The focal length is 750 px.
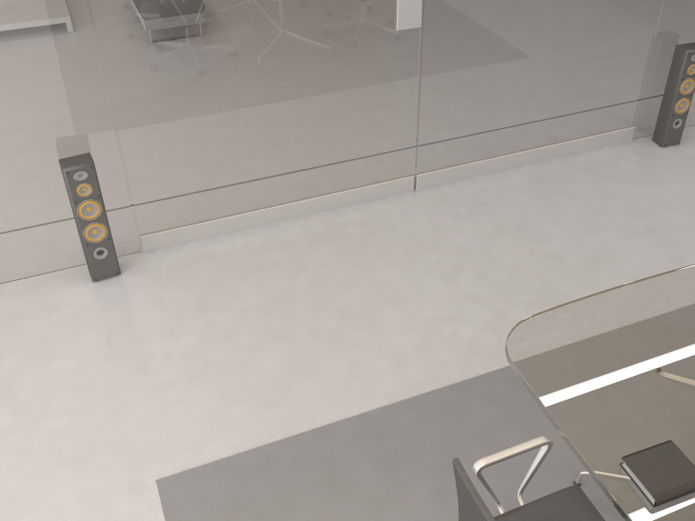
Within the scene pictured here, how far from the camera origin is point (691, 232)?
4.39 meters

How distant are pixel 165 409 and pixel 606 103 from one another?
11.4ft

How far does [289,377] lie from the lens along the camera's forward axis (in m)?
3.52

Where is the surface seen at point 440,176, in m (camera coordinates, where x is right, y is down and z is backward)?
(0.60, -0.54, -4.79)

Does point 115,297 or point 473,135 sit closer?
point 115,297

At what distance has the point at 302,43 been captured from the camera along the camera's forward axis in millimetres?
3933

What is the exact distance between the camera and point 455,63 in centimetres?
436

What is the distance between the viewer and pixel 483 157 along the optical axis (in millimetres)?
4848

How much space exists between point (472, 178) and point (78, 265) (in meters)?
2.47

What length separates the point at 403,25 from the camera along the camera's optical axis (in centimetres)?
408

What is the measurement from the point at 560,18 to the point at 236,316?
8.53 ft

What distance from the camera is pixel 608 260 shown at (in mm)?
4189

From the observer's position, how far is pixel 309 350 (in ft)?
12.0

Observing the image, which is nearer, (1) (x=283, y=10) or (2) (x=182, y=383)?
(2) (x=182, y=383)

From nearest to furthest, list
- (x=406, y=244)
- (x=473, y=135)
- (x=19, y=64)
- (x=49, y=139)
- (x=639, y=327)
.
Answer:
(x=639, y=327)
(x=19, y=64)
(x=49, y=139)
(x=406, y=244)
(x=473, y=135)

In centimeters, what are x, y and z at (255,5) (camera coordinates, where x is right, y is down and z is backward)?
(-46, -127, -372)

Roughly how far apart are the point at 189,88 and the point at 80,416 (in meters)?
1.68

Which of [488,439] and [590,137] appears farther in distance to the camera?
[590,137]

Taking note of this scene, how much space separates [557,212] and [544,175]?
442 millimetres

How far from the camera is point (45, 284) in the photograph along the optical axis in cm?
408

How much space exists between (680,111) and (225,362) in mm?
3516

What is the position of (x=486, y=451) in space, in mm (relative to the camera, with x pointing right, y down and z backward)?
(582, 800, -3156)

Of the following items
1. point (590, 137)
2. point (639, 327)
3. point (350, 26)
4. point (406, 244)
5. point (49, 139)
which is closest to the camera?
point (639, 327)
